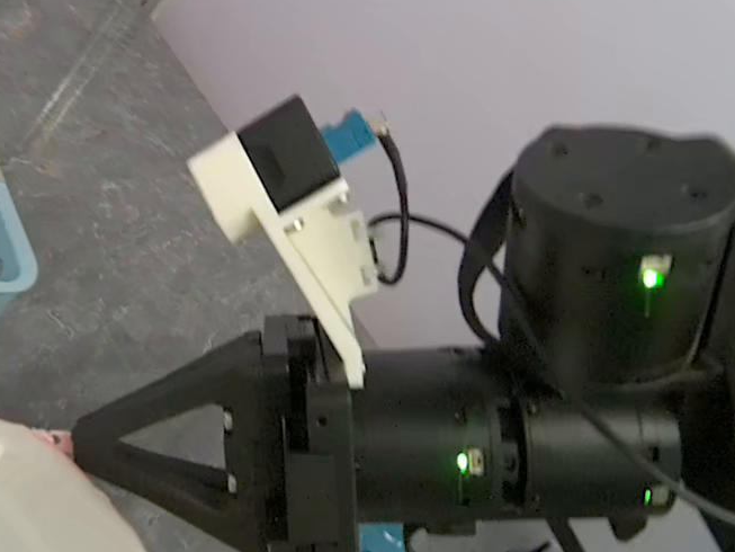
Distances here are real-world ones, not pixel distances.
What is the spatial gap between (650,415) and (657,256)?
62 mm

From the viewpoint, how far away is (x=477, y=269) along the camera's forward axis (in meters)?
0.24

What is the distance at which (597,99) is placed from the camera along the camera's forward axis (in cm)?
70.9

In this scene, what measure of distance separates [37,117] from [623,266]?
19.20 inches

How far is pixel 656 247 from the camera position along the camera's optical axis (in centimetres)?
20.2

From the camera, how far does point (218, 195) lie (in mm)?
238

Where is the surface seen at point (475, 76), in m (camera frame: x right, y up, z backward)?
(0.093, 0.179, -0.745)

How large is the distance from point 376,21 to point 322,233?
579mm

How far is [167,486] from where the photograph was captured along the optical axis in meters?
0.25

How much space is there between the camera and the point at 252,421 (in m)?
0.24

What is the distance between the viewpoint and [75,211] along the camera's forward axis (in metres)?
0.52

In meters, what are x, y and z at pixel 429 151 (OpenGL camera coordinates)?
(0.052, 0.116, -0.767)

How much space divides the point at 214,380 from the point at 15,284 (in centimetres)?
13.2

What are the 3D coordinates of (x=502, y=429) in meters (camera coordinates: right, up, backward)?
(0.037, -0.043, -0.252)

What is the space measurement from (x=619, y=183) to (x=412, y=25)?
594mm

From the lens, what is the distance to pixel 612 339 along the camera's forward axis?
0.730 feet

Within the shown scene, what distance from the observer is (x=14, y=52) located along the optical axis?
0.59 meters
